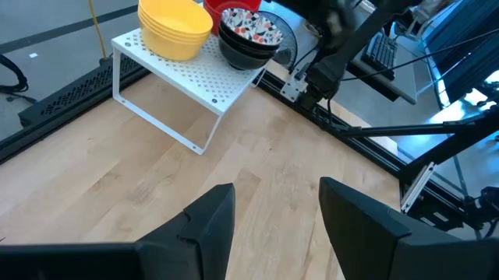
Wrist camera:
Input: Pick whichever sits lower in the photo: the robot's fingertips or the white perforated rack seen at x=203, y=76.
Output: the robot's fingertips
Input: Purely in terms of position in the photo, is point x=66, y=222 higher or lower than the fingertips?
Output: lower
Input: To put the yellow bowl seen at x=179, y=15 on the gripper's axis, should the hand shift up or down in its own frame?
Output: up
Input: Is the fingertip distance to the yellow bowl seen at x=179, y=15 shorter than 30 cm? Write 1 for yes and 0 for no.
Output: 0
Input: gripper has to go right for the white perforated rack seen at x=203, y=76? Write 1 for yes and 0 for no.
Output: 0
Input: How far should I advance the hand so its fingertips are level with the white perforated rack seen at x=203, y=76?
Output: 36.1 cm
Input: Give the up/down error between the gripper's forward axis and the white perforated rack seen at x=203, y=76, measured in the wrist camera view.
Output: 1.3 cm up
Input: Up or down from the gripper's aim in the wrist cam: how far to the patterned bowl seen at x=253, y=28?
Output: 9.5 cm up
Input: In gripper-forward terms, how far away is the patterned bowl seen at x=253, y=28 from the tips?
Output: 40.4 cm
